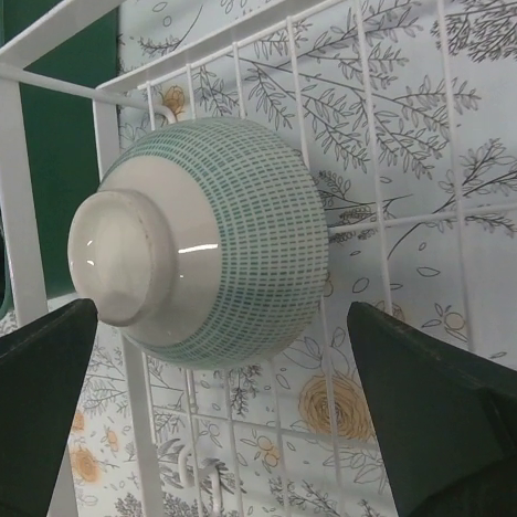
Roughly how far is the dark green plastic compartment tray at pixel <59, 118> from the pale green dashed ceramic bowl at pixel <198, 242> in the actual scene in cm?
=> That's roughly 15.3 cm.
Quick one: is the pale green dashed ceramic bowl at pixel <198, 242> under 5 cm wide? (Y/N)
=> N
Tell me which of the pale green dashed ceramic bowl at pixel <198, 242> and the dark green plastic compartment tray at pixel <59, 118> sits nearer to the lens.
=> The nearer one is the pale green dashed ceramic bowl.
